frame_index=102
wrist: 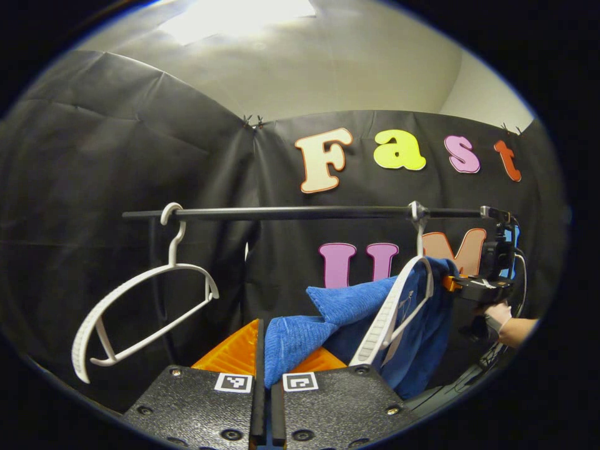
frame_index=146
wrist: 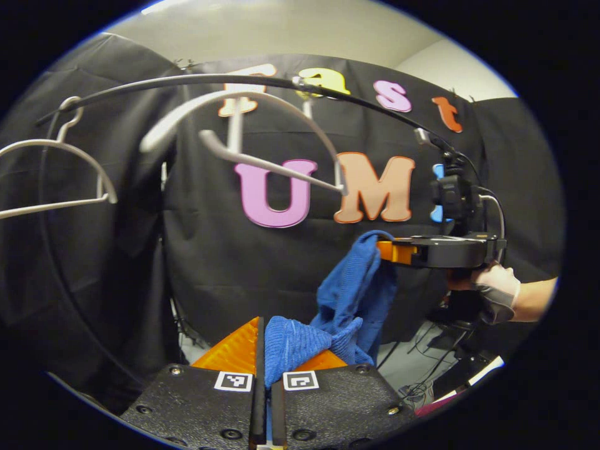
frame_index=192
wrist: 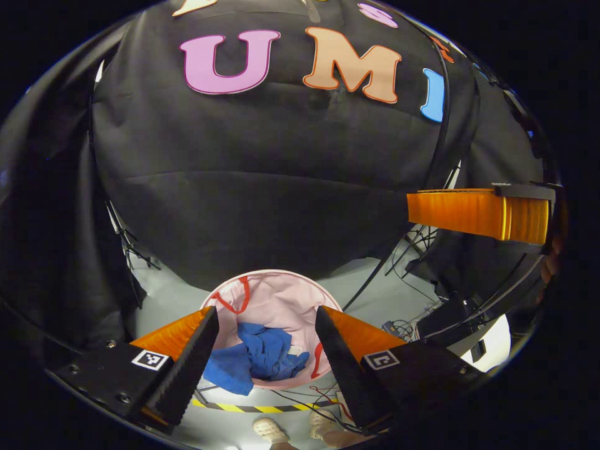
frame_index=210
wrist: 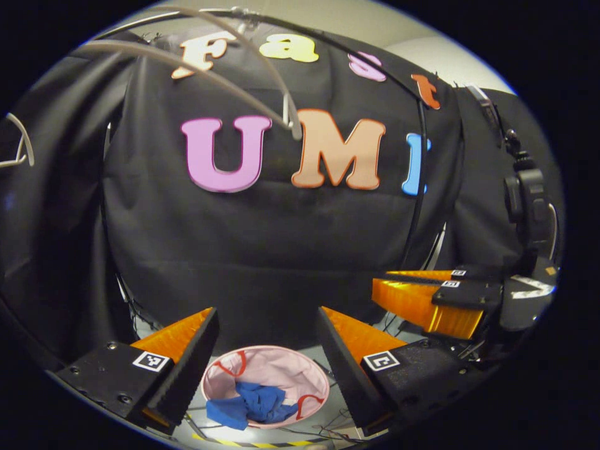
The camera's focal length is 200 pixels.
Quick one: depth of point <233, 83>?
47.2 cm.
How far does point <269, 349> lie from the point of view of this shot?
54.4 cm.
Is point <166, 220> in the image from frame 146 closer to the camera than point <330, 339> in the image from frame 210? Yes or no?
No.
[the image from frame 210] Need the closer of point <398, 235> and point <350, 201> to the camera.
Point <350, 201>.
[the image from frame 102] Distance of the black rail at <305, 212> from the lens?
22.3 cm.
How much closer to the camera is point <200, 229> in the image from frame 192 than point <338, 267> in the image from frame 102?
10.3 cm.
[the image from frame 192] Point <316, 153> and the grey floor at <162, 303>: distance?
98.7 cm.
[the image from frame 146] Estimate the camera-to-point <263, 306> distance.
73.2 cm.
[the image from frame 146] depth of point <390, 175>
66.2 cm.
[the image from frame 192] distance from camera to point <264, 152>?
51.3 cm.
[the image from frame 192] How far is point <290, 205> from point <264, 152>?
21.2 cm.
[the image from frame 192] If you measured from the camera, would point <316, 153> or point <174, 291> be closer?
Point <316, 153>.
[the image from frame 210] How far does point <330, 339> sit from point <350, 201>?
57.1 cm.
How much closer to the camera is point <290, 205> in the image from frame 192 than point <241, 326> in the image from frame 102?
10.7 cm.
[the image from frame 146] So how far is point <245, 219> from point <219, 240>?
14.2 cm.
